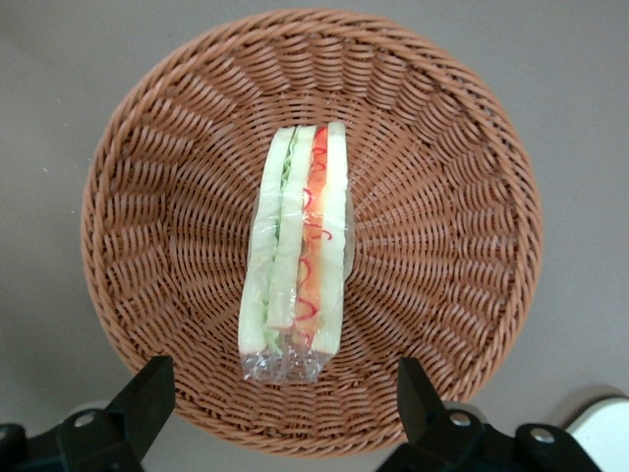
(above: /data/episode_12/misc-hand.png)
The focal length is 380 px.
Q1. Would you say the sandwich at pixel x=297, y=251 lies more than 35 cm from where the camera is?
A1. no

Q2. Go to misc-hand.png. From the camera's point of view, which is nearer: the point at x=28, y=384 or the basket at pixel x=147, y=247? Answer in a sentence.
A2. Looking at the point at x=28, y=384 and the basket at pixel x=147, y=247, the camera sits closer to the basket at pixel x=147, y=247.

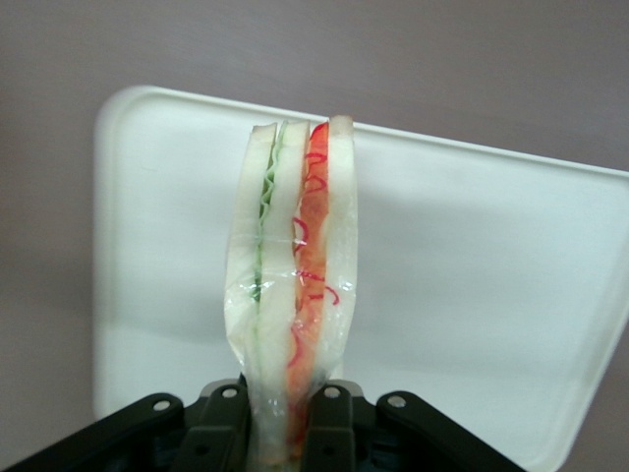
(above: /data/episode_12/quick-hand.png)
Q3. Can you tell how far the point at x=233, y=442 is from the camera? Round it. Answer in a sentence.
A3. From the viewpoint of this photo, the point at x=233, y=442 is 9 cm away.

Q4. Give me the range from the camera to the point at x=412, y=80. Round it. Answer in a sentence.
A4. The point at x=412, y=80 has a depth from the camera of 24 cm.

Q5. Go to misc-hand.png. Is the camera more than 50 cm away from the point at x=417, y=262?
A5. no

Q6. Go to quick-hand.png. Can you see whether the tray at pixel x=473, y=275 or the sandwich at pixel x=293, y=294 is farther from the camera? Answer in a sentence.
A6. Comparing how far the tray at pixel x=473, y=275 and the sandwich at pixel x=293, y=294 are from the camera, the farther is the tray.

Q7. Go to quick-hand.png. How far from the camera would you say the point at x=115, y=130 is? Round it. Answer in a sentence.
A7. The camera sees the point at x=115, y=130 at a depth of 24 cm.

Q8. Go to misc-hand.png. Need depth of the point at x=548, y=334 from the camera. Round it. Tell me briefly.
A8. The point at x=548, y=334 is at a depth of 31 cm.

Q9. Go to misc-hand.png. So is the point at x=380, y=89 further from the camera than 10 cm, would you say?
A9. yes

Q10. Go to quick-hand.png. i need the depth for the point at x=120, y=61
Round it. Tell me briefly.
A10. The scene depth at the point at x=120, y=61 is 23 cm.

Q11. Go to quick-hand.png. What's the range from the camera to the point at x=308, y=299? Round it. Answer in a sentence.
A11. From the lens, the point at x=308, y=299 is about 13 cm away.

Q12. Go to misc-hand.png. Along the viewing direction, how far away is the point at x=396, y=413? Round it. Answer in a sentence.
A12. The estimated depth of the point at x=396, y=413 from the camera is 27 cm.

